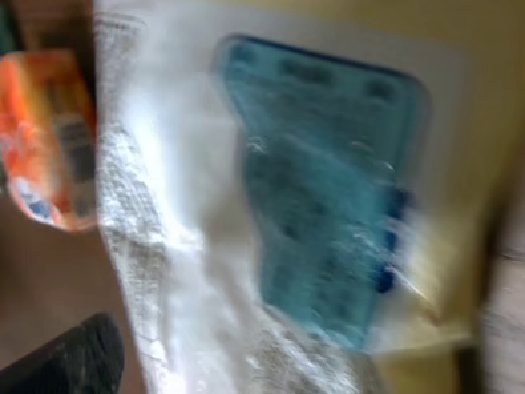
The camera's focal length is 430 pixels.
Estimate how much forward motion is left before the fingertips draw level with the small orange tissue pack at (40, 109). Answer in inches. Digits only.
3.6
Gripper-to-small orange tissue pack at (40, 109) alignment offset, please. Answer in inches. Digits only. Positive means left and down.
4.5, -1.1
